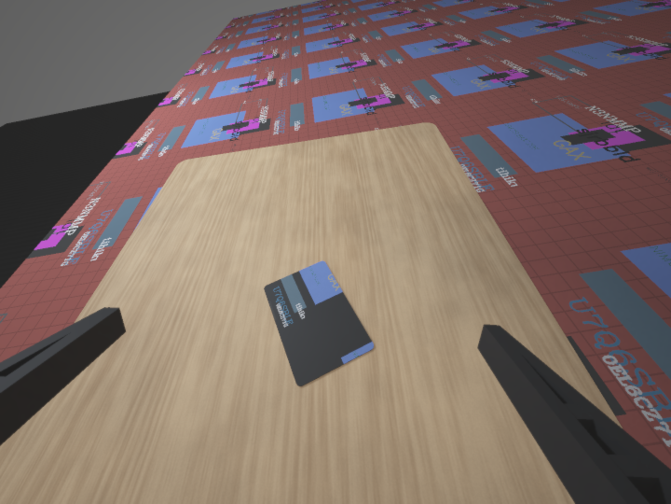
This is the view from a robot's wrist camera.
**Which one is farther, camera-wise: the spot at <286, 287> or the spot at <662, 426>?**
The spot at <286, 287>.

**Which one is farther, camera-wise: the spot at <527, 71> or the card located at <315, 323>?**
The spot at <527, 71>.

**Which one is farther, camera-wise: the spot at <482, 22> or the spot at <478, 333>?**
The spot at <482, 22>.

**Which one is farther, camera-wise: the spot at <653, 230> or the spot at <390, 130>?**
The spot at <390, 130>.

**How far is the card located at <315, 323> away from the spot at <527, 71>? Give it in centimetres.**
51 centimeters.

